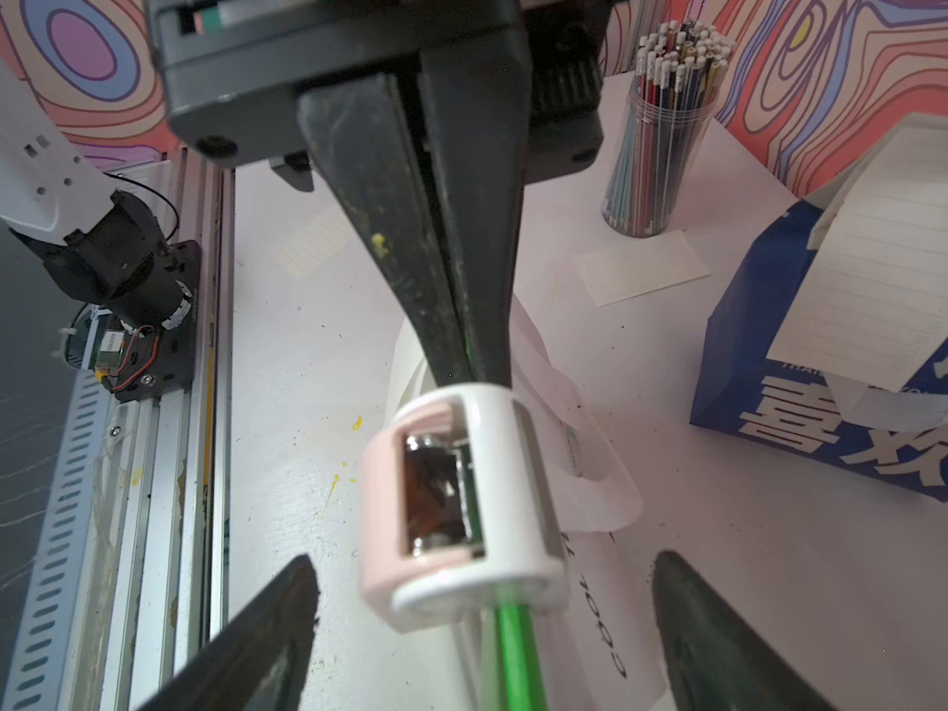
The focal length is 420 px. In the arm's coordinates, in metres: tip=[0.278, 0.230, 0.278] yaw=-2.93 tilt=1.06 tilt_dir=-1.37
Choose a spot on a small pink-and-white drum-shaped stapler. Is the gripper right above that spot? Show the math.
Small pink-and-white drum-shaped stapler: at (466, 514)
Where the gripper would land: (491, 576)
Error right in the image ≈ -0.006 m
Error up in the image ≈ 0.007 m
Image right, in the arm's axes = (cos(yaw), sin(yaw)) = (cos(-2.93), sin(-2.93)) = (-0.978, -0.210)
Image up, in the arm's axes = (-sin(yaw), cos(yaw)) = (0.210, -0.978)
Move = error right · image right + error up · image up = -0.006 · (-0.978, -0.210) + 0.007 · (0.210, -0.978) = (0.007, -0.006) m
Goal = tip + move = (0.278, 0.230) + (0.007, -0.006) = (0.285, 0.224) m
Distance to move = √(0.007² + (-0.006)²) = 0.009 m
Lined up (within 0.02 m)? 0.009 < 0.02, so yes
